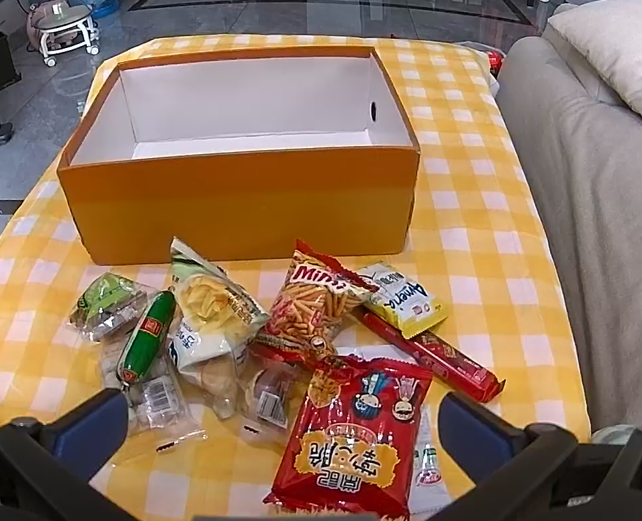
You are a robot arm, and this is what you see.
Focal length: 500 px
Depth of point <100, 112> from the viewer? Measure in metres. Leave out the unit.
0.461

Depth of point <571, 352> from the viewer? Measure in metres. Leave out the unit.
0.389

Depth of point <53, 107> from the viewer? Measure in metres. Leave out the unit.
1.510

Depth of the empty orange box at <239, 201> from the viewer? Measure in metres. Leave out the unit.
0.401

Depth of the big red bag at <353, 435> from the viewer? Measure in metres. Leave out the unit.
0.300

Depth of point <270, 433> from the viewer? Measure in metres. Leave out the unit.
0.323

